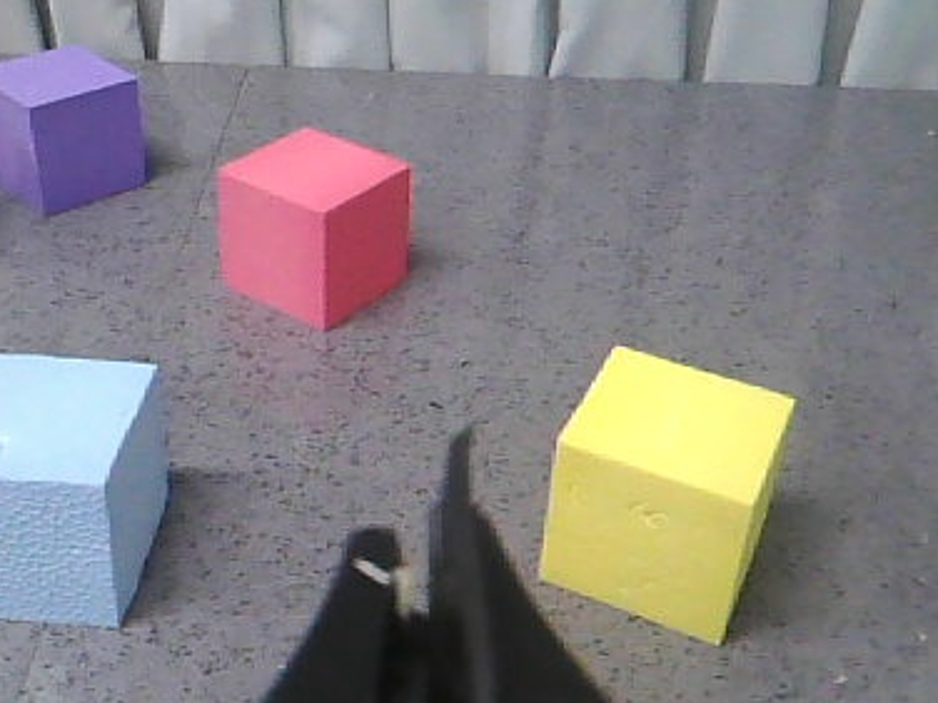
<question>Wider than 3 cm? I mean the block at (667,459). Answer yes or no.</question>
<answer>Yes</answer>
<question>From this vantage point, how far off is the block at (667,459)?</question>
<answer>37.3 cm</answer>
